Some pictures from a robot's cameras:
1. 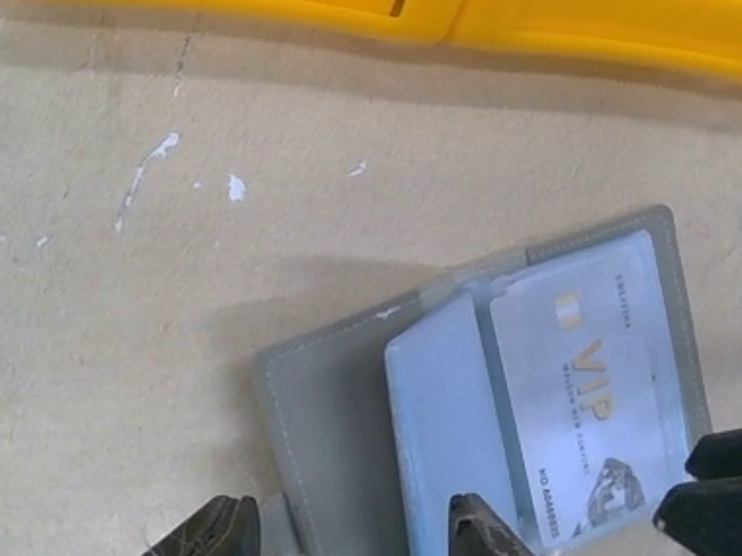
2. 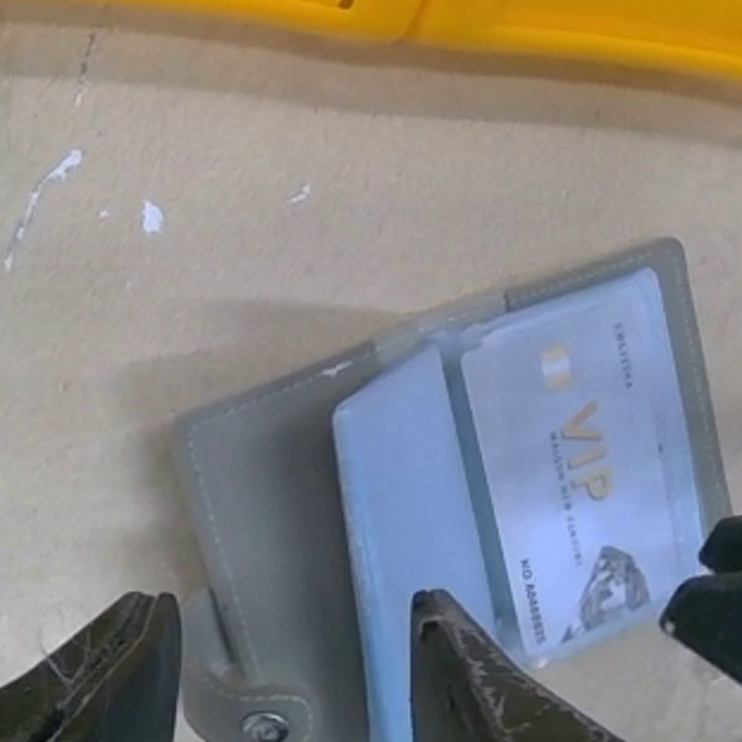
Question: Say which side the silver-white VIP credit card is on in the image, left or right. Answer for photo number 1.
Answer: right

